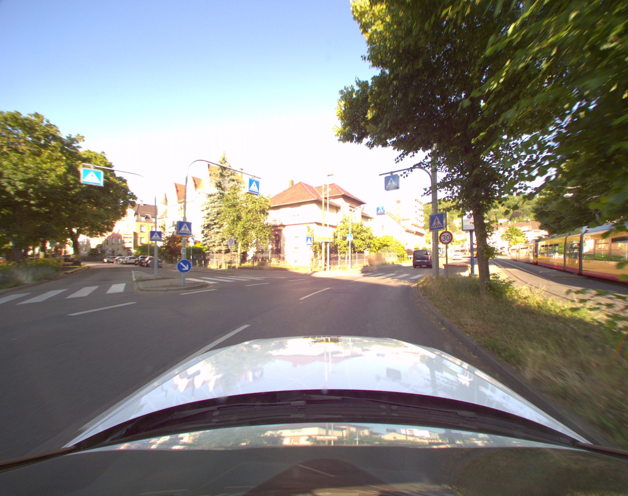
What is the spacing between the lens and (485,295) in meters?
6.95

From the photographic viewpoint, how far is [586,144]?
94.1 inches

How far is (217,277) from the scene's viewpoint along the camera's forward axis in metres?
17.6

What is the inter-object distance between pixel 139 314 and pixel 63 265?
1660 centimetres

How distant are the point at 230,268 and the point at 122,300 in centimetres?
1619

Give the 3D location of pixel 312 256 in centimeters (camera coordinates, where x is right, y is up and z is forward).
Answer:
(-55, -90, 2263)

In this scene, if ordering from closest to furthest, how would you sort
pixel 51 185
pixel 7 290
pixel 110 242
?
pixel 7 290 → pixel 51 185 → pixel 110 242

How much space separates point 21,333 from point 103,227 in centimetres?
3268

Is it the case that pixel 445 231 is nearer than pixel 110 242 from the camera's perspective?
Yes

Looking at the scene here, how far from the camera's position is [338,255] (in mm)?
24198

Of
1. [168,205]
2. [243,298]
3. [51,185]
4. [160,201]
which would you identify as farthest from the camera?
[160,201]

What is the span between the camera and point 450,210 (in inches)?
302

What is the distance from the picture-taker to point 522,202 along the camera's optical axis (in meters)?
3.87

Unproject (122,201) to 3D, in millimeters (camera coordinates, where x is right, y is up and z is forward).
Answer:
(-29139, 6632, 35045)

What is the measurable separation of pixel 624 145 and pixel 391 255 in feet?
123

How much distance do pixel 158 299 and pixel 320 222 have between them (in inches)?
768

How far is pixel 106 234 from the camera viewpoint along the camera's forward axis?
30.7 m

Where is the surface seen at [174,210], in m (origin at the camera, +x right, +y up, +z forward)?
(-33.40, 8.25, 54.67)

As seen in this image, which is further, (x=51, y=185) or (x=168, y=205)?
(x=168, y=205)

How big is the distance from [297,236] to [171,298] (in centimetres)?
1936

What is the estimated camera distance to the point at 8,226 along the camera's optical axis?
52.1 feet

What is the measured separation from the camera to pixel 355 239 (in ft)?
86.0

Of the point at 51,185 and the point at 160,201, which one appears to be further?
the point at 160,201
